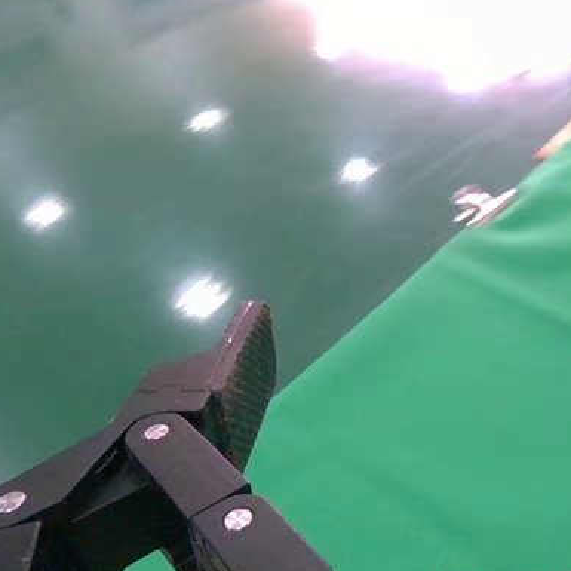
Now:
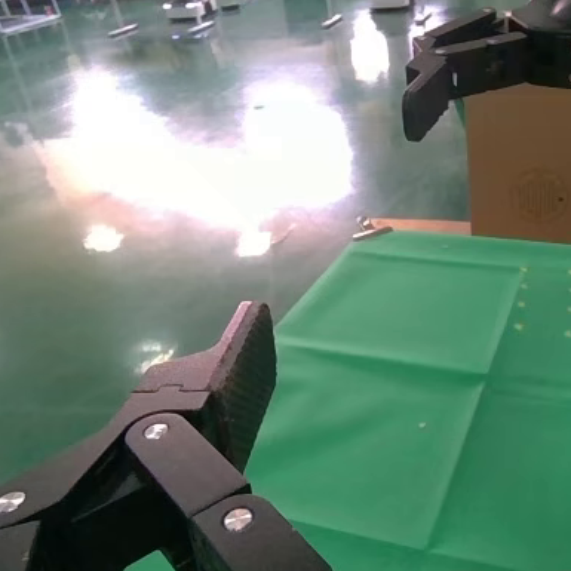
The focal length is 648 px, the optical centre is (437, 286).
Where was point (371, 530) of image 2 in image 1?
out of view
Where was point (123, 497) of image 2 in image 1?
on the gripper
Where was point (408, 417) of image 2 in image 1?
out of view
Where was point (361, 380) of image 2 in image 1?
out of view
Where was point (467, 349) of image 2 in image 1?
out of view
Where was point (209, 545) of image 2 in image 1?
on the gripper
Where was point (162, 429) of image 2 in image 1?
on the gripper
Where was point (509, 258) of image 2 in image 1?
out of view
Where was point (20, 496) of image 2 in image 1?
on the gripper
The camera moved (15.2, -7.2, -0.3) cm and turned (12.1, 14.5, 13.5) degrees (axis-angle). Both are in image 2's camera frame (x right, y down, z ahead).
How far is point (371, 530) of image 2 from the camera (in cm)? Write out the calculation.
In image 1: out of view, so can't triangulate
Depth by eye ≈ 64.5 cm
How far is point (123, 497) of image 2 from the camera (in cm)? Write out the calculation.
In image 1: it moves with the camera, so can't triangulate
Depth by eye ≈ 9.9 cm
